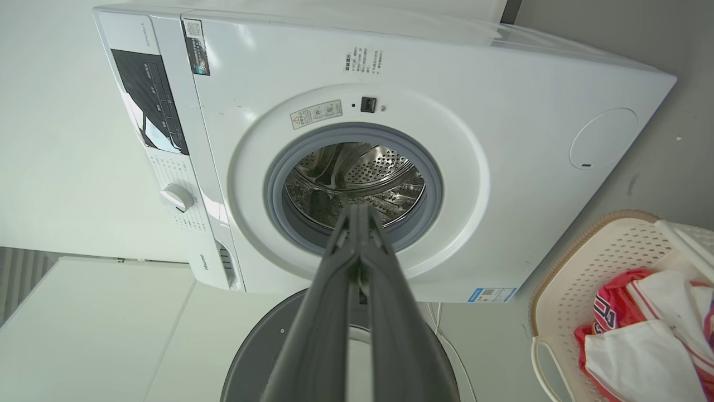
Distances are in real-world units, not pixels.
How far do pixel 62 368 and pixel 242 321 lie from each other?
81.9 cm

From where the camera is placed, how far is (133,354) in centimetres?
128.0

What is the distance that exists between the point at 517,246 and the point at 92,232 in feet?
6.87

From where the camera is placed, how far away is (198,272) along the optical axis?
659mm

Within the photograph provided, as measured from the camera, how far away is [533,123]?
0.42 metres

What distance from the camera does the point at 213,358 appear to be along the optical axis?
50.58 inches

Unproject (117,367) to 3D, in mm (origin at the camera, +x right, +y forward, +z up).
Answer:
(-1089, 1228, -780)

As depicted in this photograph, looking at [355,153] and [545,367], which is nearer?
[545,367]

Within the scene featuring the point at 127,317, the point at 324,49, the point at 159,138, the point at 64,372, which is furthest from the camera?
the point at 127,317

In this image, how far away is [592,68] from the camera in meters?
0.37

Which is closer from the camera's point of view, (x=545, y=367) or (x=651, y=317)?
(x=651, y=317)

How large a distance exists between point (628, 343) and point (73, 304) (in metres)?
2.26

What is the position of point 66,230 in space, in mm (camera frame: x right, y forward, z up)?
(-1651, 1531, -182)

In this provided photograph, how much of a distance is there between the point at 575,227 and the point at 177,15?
30.70 inches

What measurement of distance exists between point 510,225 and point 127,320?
1825 mm

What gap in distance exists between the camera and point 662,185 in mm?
424

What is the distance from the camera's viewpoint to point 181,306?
1.50 metres

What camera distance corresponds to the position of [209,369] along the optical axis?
124.5cm

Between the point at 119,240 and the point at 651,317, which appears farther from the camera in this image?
the point at 119,240

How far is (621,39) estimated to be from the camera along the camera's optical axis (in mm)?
496

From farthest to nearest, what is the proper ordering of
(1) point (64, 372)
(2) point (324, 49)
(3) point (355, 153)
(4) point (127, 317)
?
1. (4) point (127, 317)
2. (1) point (64, 372)
3. (3) point (355, 153)
4. (2) point (324, 49)

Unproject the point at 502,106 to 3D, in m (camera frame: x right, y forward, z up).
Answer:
(0.217, 0.400, 0.135)

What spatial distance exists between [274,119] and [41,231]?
6.763 ft
